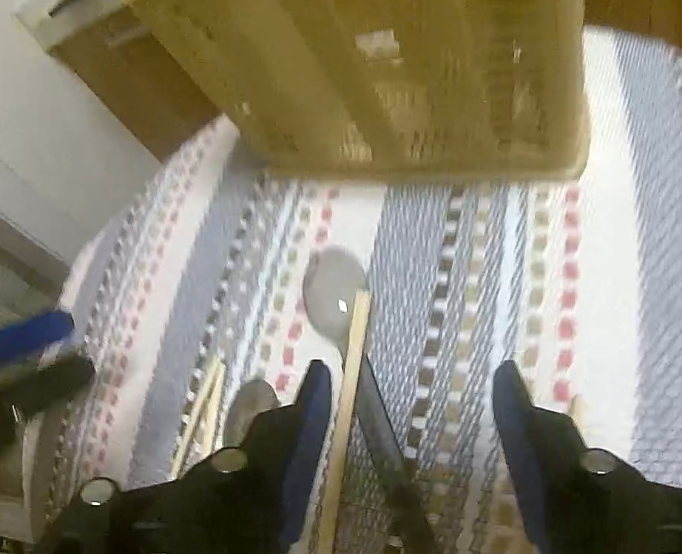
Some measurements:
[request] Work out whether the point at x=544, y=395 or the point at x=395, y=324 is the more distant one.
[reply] In terms of distance to the camera, between the point at x=544, y=395 and the point at x=395, y=324 the larger belongs to the point at x=395, y=324.
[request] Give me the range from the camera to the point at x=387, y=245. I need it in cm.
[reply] The distance from the camera to the point at x=387, y=245 is 22.2 cm.
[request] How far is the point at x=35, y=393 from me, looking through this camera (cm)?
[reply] The point at x=35, y=393 is at a depth of 15.8 cm.
